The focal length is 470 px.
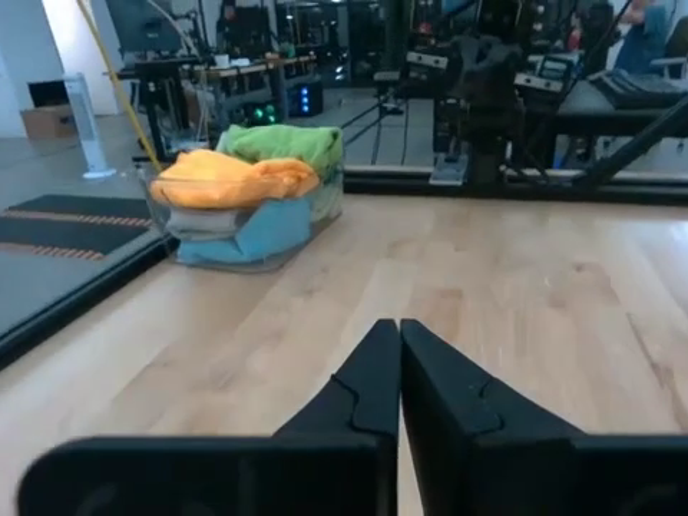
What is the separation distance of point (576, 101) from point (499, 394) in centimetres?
120.7

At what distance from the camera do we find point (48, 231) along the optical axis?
3.28 m

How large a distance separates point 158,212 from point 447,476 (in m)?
0.52

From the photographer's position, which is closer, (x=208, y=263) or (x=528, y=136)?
(x=208, y=263)

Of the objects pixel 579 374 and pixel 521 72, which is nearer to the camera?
pixel 579 374

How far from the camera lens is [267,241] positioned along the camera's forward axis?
0.52 m

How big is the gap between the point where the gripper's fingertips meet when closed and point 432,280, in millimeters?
372

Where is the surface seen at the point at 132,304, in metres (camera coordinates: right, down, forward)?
(-0.210, 0.046, 0.465)

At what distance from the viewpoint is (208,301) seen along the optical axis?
1.514ft

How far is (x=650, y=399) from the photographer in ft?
0.99

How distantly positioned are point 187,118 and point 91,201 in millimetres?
1277

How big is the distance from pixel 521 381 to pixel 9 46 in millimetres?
6705

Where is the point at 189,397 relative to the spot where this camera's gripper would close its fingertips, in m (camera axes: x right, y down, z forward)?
(-0.124, 0.081, 0.226)

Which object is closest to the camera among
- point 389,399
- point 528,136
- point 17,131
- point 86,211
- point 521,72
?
point 389,399

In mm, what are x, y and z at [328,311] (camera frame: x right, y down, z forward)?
(-14, 50, 430)

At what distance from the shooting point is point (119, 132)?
5249 mm

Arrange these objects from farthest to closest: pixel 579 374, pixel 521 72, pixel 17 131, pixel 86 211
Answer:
pixel 17 131
pixel 86 211
pixel 521 72
pixel 579 374

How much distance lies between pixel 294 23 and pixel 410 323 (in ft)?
17.59

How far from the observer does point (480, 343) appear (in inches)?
14.62

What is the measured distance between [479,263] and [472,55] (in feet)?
0.71

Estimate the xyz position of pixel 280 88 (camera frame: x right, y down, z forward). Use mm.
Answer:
(-668, -1786, 4913)

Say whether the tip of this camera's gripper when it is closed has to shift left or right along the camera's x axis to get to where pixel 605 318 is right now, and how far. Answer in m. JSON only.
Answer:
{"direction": "right", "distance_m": 0.212}

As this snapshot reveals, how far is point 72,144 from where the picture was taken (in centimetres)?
560.3

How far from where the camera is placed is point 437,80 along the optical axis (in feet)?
1.73

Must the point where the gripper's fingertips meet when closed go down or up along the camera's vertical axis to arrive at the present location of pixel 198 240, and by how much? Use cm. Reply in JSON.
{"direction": "up", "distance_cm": 4.0}

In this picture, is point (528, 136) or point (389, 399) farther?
point (528, 136)

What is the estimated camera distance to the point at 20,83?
540.5 centimetres
